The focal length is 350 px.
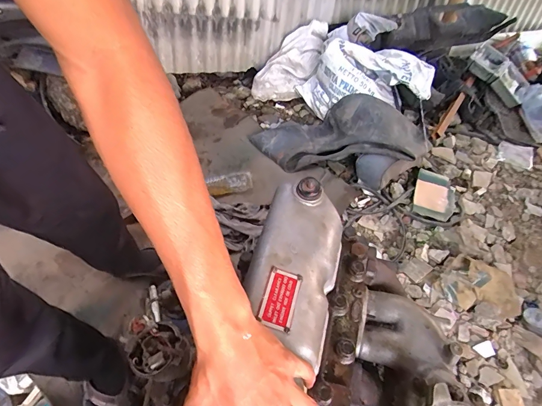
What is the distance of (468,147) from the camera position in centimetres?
156.5

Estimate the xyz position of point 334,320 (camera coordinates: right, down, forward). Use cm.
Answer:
(8.5, 15.6, 46.3)

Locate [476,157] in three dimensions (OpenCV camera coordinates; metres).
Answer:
(0.911, -0.200, 1.530)

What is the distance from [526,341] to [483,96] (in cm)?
122.6

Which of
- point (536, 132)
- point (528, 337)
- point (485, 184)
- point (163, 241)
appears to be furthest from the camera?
point (536, 132)

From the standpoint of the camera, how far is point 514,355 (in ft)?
3.247

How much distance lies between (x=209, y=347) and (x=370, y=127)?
3.939 feet

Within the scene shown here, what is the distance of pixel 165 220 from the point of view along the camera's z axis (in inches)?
10.90

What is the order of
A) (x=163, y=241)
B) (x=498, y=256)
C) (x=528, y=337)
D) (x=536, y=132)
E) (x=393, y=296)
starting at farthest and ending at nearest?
(x=536, y=132)
(x=498, y=256)
(x=528, y=337)
(x=393, y=296)
(x=163, y=241)

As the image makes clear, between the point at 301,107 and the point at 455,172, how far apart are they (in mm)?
769

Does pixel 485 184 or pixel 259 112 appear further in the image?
pixel 259 112

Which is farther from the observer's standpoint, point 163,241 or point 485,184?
point 485,184

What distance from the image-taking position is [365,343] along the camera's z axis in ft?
1.530

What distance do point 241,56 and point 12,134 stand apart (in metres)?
1.488

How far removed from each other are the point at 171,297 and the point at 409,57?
1387 mm

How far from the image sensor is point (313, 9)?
67.21 inches

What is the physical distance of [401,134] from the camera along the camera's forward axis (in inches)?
53.63

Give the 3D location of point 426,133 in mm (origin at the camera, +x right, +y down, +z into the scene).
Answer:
(666, -296, 1475)

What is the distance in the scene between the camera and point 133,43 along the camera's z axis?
0.253 meters

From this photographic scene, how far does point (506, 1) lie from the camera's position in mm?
2077

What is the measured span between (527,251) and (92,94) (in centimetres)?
147.0

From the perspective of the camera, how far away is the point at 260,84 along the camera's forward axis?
1766mm
